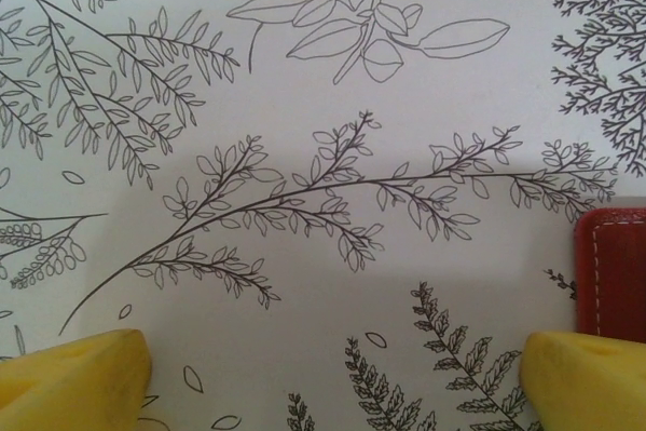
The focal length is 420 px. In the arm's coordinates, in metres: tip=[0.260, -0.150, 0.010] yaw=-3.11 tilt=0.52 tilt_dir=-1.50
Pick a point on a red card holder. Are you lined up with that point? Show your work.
Red card holder: at (612, 237)
Where the gripper would land: (356, 345)
Offset right in the image ≈ 0.053 m
Offset up in the image ≈ 0.023 m
Image right, in the arm's axes = (cos(yaw), sin(yaw)) = (cos(-3.11), sin(-3.11)) = (-1.000, -0.032)
Image up, in the arm's axes = (-sin(yaw), cos(yaw)) = (0.032, -1.000)
Move = offset right · image right + offset up · image up = 0.053 · (-1.000, -0.032) + 0.023 · (0.032, -1.000) = (-0.052, -0.025) m
Goal = tip + move = (0.260, -0.150) + (-0.052, -0.025) = (0.208, -0.175) m
Distance to move = √((-0.052)² + (-0.025)²) = 0.058 m
Lined up (within 0.02 m)? 0.058 ≥ 0.02, so no
